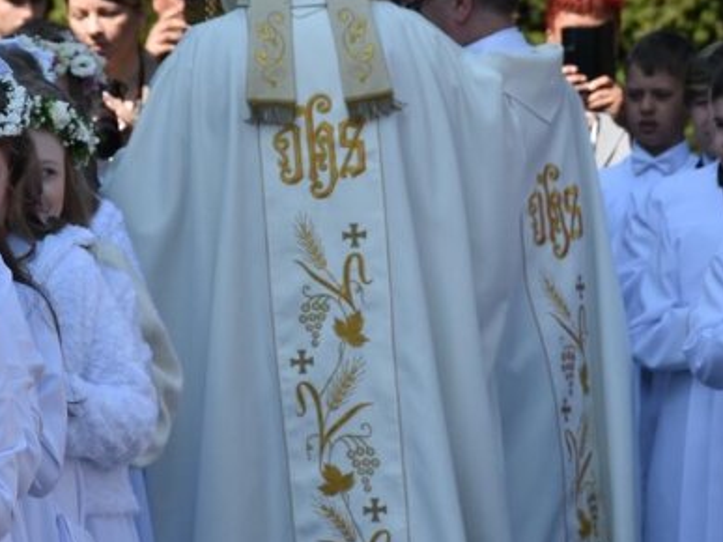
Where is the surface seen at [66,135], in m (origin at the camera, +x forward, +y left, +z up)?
(12.70, 0.68, 0.31)

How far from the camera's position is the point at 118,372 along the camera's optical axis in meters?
12.0

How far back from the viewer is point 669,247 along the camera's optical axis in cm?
1762

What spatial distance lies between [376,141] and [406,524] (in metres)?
1.03

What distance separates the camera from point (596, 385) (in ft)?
52.9

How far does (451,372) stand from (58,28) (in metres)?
1.95

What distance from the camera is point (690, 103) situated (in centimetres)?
1956

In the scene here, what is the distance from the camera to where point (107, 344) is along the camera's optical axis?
12054 millimetres

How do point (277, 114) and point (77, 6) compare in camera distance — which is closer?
point (277, 114)

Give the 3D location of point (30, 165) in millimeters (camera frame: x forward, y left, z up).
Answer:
(12196, 735, 235)

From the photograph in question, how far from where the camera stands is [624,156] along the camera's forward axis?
21.7m

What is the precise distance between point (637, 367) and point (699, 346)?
2480 mm

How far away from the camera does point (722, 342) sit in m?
15.5

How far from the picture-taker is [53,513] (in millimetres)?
11722

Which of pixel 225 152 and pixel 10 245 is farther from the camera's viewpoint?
pixel 225 152

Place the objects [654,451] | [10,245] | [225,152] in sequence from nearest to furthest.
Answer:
[10,245]
[225,152]
[654,451]

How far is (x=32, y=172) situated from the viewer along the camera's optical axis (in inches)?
480

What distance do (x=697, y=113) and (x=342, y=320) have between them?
4646 millimetres

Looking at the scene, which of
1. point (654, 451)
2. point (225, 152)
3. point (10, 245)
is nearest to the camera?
point (10, 245)

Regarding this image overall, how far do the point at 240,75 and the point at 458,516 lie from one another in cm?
131

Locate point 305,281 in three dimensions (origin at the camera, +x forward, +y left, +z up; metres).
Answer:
(14.78, 0.15, -0.03)

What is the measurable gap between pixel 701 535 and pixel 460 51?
7.84ft

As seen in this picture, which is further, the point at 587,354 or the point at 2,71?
the point at 587,354
